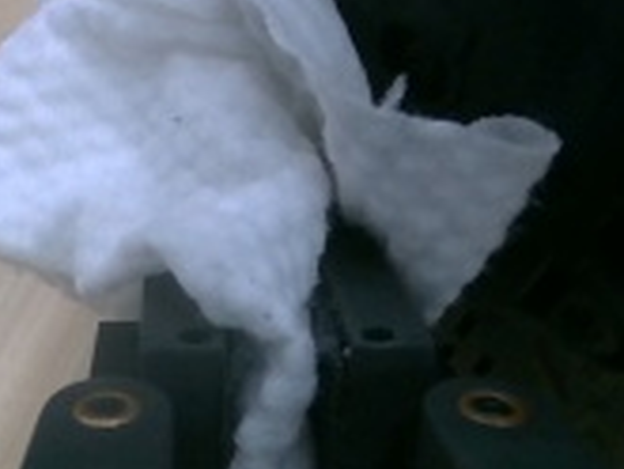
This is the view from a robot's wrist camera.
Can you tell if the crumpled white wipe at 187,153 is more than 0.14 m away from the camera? no
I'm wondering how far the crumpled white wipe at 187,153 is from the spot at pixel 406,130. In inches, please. Approximately 1.0 in.
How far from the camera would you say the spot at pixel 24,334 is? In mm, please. That's 180 mm.
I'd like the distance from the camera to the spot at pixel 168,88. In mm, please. Approximately 94 mm.
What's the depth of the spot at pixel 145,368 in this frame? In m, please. Roughly 0.076 m from the viewpoint.
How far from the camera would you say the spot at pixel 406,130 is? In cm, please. 8.7 cm, roughly.
